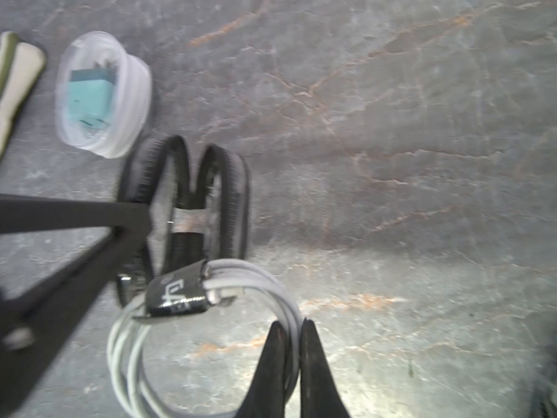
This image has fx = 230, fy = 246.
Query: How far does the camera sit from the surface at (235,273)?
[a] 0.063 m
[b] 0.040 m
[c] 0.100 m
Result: c
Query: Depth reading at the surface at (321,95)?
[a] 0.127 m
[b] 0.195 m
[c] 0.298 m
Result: b
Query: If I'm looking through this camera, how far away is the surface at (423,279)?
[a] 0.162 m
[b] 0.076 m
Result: a
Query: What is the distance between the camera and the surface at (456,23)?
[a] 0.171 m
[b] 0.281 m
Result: a
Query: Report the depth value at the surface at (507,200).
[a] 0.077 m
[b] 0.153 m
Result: b
